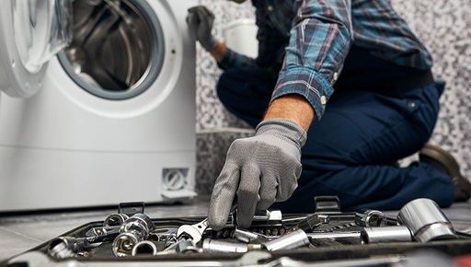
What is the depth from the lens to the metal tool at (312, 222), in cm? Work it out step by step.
Opposite edges: (299, 229), (327, 215)
Actual size parallel to the image plane ≈ 5.0 cm
Apparent size = √((327 - 299)² + (229 - 215)²) = 31 px
Focal length ≈ 420 px
Depth = focal length · actual size / apparent size = 420 · 5.0 / 31 = 67.7 cm
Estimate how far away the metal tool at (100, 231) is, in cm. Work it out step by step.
Opposite edges: (85, 233), (119, 229)
Actual size parallel to the image plane ≈ 5.2 cm
Apparent size = √((119 - 85)² + (233 - 229)²) = 34 px
Depth = focal length · actual size / apparent size = 420 · 5.2 / 34 = 64.2 cm
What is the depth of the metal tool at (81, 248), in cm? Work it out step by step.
Opposite edges: (46, 247), (109, 243)
Actual size parallel to the image plane ≈ 7.6 cm
Apparent size = √((109 - 46)² + (247 - 243)²) = 63 px
Depth = focal length · actual size / apparent size = 420 · 7.6 / 63 = 50.7 cm
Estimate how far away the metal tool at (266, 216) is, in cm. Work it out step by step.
Opposite edges: (253, 217), (282, 217)
Actual size parallel to the image plane ≈ 4.9 cm
Apparent size = 282 - 253 = 29 px
Depth = focal length · actual size / apparent size = 420 · 4.9 / 29 = 71.0 cm
